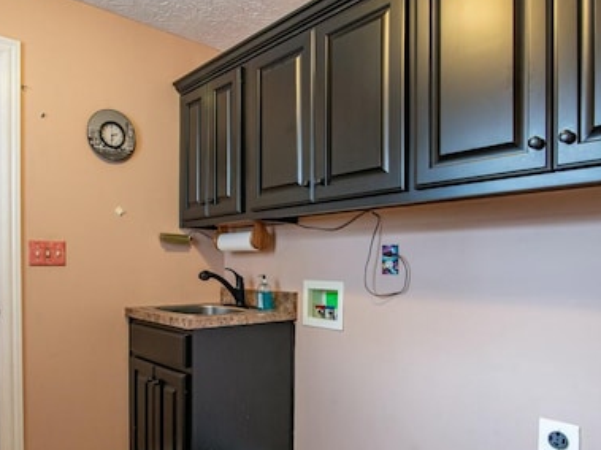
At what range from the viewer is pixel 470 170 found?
1.45 metres

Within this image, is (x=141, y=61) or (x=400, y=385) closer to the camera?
(x=400, y=385)

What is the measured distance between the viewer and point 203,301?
2683 millimetres

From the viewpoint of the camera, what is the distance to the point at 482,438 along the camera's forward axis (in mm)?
1645

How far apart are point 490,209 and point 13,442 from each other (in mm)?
2239

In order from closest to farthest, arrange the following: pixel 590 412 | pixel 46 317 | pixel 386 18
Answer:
1. pixel 590 412
2. pixel 386 18
3. pixel 46 317

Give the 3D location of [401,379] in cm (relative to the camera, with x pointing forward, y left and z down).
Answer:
(189, -41, 65)

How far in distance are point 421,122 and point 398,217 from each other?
1.67 feet

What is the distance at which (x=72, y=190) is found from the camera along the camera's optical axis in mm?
2205

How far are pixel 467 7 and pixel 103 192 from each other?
1782 mm

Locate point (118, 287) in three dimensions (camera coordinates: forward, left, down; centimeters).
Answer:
(233, 97, 33)

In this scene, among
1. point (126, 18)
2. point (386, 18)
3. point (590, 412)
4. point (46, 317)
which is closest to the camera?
point (590, 412)

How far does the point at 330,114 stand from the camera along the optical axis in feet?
6.06

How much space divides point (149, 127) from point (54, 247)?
844mm

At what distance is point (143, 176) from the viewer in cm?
248

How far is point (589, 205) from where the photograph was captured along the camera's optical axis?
58.8 inches

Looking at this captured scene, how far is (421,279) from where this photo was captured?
188 centimetres

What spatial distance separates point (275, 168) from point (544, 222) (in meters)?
1.06

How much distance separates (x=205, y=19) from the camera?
8.25 ft

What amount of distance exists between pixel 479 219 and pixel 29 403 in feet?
6.89

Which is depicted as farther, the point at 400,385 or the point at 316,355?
the point at 316,355

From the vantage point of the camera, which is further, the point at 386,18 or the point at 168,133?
the point at 168,133

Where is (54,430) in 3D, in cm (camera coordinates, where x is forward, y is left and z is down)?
(204, 119, 99)
